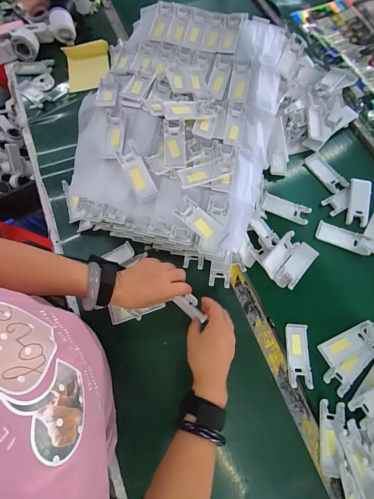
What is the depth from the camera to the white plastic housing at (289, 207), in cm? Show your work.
Edge pixels: (261, 202), (307, 220)
Real span across the view ≈ 10.7 cm
Span in pixels = √((307 - 261)² + (220 - 202)²) = 49 px
Focal length ≈ 250 px
Depth = focal length · real span / span in pixels = 250 · 10.7 / 49 = 54.6 cm
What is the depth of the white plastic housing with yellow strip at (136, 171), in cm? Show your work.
Edge pixels: (127, 141), (156, 196)
Real span across the view ≈ 11.0 cm
Span in pixels = √((156 - 127)² + (196 - 141)²) = 62 px
Depth = focal length · real span / span in pixels = 250 · 11.0 / 62 = 44.4 cm
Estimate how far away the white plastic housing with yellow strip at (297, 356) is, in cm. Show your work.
Edge pixels: (290, 323), (296, 388)
Real span across the view ≈ 11.6 cm
Span in pixels = √((296 - 290)² + (388 - 323)²) = 65 px
Depth = focal length · real span / span in pixels = 250 · 11.6 / 65 = 44.6 cm
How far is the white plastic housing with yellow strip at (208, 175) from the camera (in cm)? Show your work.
Edge pixels: (179, 181), (233, 164)
Real span across the view ≈ 10.3 cm
Span in pixels = √((233 - 179)² + (181 - 164)²) = 57 px
Depth = focal length · real span / span in pixels = 250 · 10.3 / 57 = 45.2 cm
